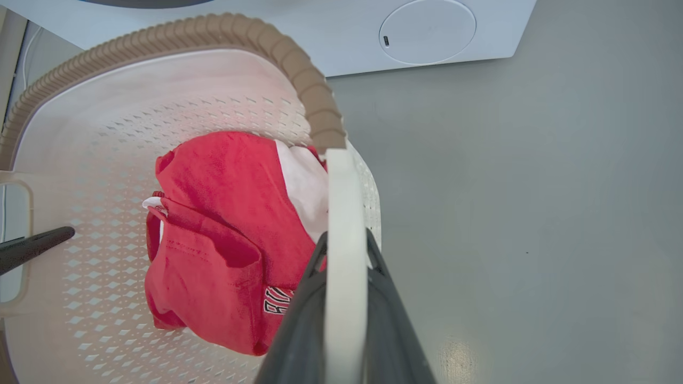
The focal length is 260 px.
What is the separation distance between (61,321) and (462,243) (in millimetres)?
406

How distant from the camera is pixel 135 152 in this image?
0.694 feet

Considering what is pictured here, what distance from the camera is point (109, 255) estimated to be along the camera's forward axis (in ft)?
0.713

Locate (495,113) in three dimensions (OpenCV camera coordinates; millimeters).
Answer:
(208, -108, 345)

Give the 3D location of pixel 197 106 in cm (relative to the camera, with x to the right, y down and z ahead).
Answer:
(-9.7, -5.8, 17.1)

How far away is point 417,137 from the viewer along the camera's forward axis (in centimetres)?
37.7

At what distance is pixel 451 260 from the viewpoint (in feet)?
1.100

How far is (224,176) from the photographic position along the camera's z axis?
184mm

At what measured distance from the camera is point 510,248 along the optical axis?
1.048 feet

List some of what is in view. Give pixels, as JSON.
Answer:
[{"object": "basket wall", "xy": [160, 90]}]

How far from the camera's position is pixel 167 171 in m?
0.195

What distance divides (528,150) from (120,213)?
0.452m

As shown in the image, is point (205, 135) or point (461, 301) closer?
point (205, 135)

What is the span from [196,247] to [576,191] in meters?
0.400

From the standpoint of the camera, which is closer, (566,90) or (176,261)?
(176,261)

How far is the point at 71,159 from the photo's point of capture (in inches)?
7.34

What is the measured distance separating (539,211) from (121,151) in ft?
1.455
